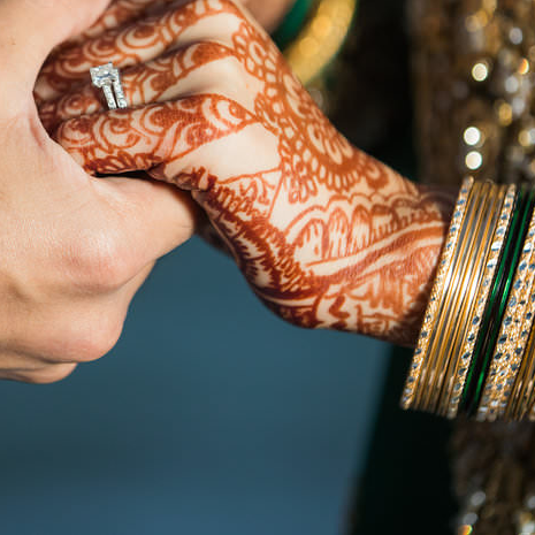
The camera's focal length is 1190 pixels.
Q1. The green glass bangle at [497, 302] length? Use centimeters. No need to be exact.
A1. 6 cm

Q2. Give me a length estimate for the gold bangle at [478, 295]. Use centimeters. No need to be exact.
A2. 6 cm

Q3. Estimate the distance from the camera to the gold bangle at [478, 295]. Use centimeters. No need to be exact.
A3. 32 cm

